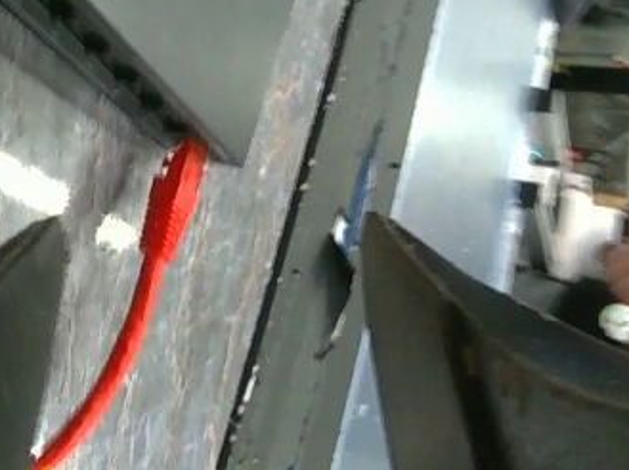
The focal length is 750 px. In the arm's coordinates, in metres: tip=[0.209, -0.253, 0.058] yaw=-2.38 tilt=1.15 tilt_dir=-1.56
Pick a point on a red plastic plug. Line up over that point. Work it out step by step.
Red plastic plug: at (176, 186)
Where the gripper would land: (17, 200)
Gap right in the image ~ 0.041 m
Gap up in the image ~ -0.002 m
Image right, in the arm's axes = (cos(yaw), sin(yaw)) = (cos(-2.38), sin(-2.38)) = (-0.724, -0.690)
Image up, in the arm's axes = (-sin(yaw), cos(yaw)) = (0.690, -0.724)
Move = gap right * image right + gap up * image up = 0.041 * (-0.724, -0.690) + (-0.002) * (0.690, -0.724) = (-0.031, -0.027) m
Goal = tip + move = (0.209, -0.253) + (-0.031, -0.027) = (0.178, -0.280) m
Length of the move = sqrt((-0.031)**2 + (-0.027)**2) = 0.041 m
Already lined up (within 0.02 m)? 0.041 >= 0.02, so no
